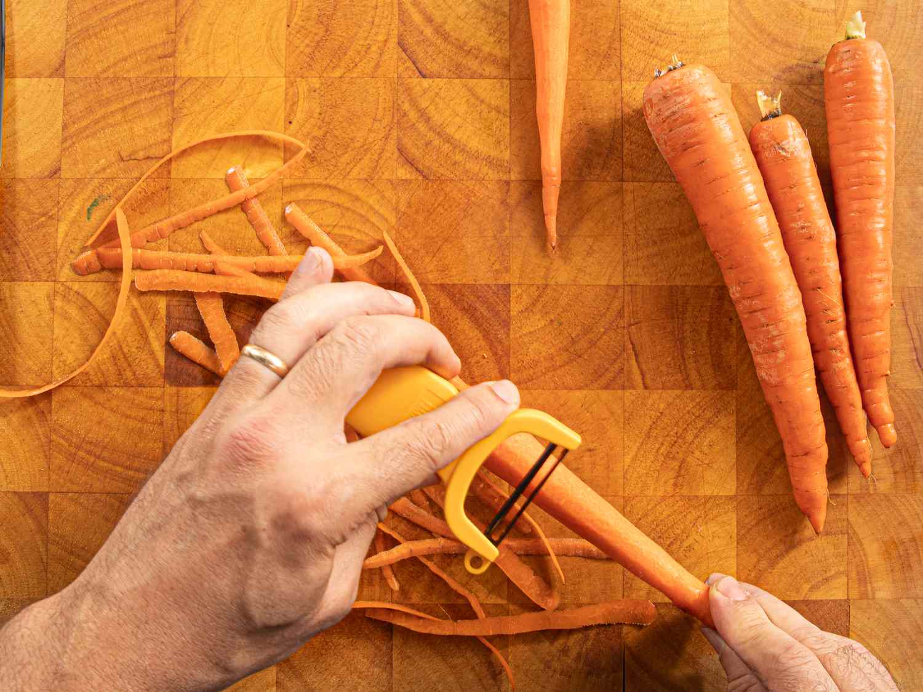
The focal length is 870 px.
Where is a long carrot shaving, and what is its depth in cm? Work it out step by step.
Pixel: (522, 621)
Edge pixels: (367, 616), (655, 616)
Span in pixels = 655 − 367 = 288 px
True span ≈ 14.5 cm
Depth = focal length × true span / span in pixels = 870 × 14.5 / 288 = 43.8 cm
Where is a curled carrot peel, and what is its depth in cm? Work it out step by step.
Pixel: (207, 282)
Edge pixels: (135, 278), (284, 290)
Span in pixels = √((284 − 135)² + (290 − 278)²) = 149 px
True span ≈ 7.4 cm
Depth = focal length × true span / span in pixels = 870 × 7.4 / 149 = 43.2 cm
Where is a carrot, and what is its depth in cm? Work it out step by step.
Pixel: (747, 259)
Edge pixels: (680, 64), (821, 529)
Span in pixels = √((821 − 680)² + (529 − 64)²) = 486 px
True span ≈ 23.8 cm
Depth = focal length × true span / span in pixels = 870 × 23.8 / 486 = 42.6 cm
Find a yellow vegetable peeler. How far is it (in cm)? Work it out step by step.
Pixel: (461, 472)
Edge pixels: (378, 380), (527, 505)
Span in pixels = √((527 − 378)² + (505 − 380)²) = 194 px
True span ≈ 7.5 cm
Depth = focal length × true span / span in pixels = 870 × 7.5 / 194 = 33.6 cm
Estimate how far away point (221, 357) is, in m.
0.43
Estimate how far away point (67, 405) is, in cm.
44.0
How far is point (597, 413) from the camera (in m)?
0.44
